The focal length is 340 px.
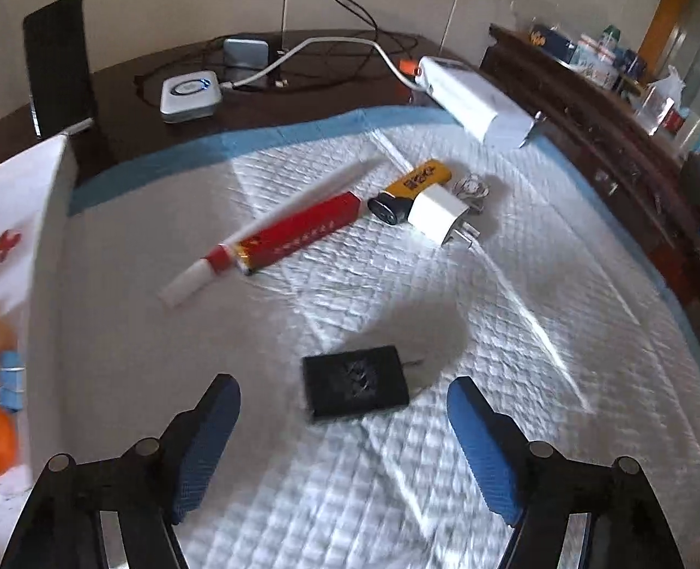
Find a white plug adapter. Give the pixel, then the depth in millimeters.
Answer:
(437, 213), 197 millimeters

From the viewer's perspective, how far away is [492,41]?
2.112ft

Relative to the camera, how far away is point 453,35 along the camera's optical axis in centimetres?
61.5

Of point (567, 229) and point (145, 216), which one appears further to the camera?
point (567, 229)

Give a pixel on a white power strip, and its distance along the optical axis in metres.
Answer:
(478, 101), 0.281 metres

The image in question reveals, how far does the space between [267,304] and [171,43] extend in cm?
55.4

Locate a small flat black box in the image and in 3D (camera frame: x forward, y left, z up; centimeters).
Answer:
(355,390), at (13.0, -0.2, -4.2)

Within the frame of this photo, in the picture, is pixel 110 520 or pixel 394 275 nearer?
pixel 110 520

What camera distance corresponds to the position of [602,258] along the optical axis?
240mm

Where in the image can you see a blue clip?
(12,379)

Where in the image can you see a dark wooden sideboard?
(620, 161)

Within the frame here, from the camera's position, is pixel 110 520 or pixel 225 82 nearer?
pixel 110 520

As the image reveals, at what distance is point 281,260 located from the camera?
0.183 m

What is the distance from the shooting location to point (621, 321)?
0.664 feet

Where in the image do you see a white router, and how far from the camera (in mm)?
(190, 96), 257 mm

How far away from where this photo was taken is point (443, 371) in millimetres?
161

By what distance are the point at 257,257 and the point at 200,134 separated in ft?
0.510

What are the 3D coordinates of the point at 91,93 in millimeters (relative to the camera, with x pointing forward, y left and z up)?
(224, 260, 200)

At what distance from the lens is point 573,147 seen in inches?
14.65

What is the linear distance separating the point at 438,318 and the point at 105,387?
0.178 m

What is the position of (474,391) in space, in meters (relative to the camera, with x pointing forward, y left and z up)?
(0.091, -0.037, -0.031)

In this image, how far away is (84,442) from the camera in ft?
0.358

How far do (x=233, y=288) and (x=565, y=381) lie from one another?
0.652 ft
